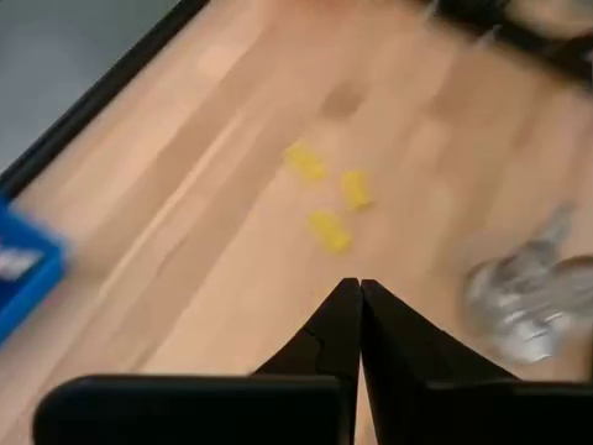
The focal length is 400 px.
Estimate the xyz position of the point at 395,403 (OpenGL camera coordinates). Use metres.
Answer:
(0.018, -0.032, -0.069)

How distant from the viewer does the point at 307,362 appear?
0.062 metres

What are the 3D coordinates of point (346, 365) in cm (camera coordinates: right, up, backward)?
(0.8, -2.2, -6.2)

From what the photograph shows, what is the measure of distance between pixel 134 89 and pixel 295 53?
0.243 m

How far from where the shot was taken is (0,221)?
1.401 ft

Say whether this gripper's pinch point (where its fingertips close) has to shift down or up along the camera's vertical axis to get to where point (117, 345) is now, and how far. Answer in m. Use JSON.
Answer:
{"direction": "down", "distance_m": 0.112}

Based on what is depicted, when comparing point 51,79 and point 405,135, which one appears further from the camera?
point 51,79

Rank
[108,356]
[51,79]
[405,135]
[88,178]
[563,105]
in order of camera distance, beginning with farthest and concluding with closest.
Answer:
[51,79] > [563,105] > [405,135] > [88,178] > [108,356]

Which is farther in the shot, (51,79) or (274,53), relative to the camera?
(51,79)

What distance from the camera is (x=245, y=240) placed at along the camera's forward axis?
498mm

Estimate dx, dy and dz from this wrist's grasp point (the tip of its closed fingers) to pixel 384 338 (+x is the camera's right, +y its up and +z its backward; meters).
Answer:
(0.000, -0.001, 0.035)

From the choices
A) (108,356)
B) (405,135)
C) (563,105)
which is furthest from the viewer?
(563,105)

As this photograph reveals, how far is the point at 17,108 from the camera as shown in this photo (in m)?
1.470

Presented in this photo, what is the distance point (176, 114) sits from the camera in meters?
0.554

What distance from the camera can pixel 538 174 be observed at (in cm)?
59.2

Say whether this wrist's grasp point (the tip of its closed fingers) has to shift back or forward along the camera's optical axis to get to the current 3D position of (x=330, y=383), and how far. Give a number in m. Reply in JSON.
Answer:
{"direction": "back", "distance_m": 0.073}

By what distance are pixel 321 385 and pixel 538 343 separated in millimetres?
521

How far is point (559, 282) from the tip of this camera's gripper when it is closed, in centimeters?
36.4

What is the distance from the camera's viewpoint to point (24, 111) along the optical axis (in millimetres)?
1467

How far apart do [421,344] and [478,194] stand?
1.829 feet

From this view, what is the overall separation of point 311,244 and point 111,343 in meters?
0.250

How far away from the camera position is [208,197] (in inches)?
20.21

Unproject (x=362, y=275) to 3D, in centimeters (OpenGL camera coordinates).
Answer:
(8.4, -6.6, -49.9)

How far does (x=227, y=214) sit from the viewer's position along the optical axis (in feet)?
1.666

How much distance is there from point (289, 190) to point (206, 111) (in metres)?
0.163

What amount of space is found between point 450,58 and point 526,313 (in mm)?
439
